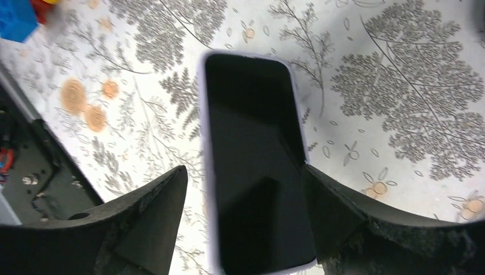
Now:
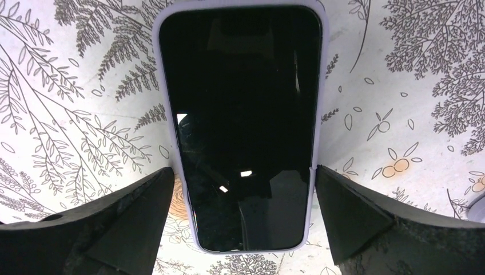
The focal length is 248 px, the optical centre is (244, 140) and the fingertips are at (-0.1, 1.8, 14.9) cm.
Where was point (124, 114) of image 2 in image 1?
[192, 148]
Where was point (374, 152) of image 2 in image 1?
[353, 175]
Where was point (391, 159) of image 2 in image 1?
[369, 182]
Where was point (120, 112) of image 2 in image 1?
[190, 147]
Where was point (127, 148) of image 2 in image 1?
[191, 170]
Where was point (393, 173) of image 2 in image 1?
[375, 195]
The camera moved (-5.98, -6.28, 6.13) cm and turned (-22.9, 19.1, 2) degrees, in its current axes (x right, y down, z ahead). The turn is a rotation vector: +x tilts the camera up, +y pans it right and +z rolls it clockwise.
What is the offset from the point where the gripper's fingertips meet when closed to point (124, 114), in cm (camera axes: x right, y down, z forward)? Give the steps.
Same point in image 1: (192, 148)
Lens distortion: small
Corrected for the turn = (192, 148) rotated by (22.9, -19.1, -2) degrees = (84, 41)
Disparity in y = 41 - 114 = -73 px
Pixels from centre = 41 - 140 = -99 px
Depth = (focal length · move down - pixels from centre · move ahead) / disparity = (248 · (-6.28) - (-99) · 6.13) / (-73) = (-1557.44 - (-606.87)) / (-73) = -950.57 / (-73) = 13.0 cm
Right of the camera = (x - centre x) · depth / focal length = (124 - 244) · 13.0 / 248 = -6.3 cm
Down from the camera = (y - centre y) · depth / focal length = (114 - 140) · 13.0 / 248 = -1.4 cm
Offset = (right, down, depth) - fingertips = (-6.3, -1.4, 13.0) - (-0.1, 1.8, 14.9) = (-6.2, -3.2, -1.9) cm
Would closing now pinch that exact spot? no
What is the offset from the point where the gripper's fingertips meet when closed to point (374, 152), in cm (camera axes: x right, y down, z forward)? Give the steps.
Same point in image 1: (353, 175)
Lens distortion: small
Corrected for the turn = (353, 175) rotated by (22.9, -19.1, -2) degrees = (264, 72)
Disparity in x = 264 - 374 = -110 px
Pixels from centre = 264 - 244 = 20 px
Depth = (focal length · move right - pixels from centre · move ahead) / disparity = (248 · (-5.98) - 20 · 6.13) / (-110) = (-1483.04 - 122.6) / (-110) = -1605.64 / (-110) = 14.6 cm
Right of the camera = (x - centre x) · depth / focal length = (374 - 244) · 14.6 / 248 = 7.7 cm
Down from the camera = (y - centre y) · depth / focal length = (152 - 140) · 14.6 / 248 = 0.7 cm
Offset = (right, down, depth) - fingertips = (7.7, 0.7, 14.6) - (-0.1, 1.8, 14.9) = (7.8, -1.1, -0.3) cm
Would closing now pinch that exact spot? no
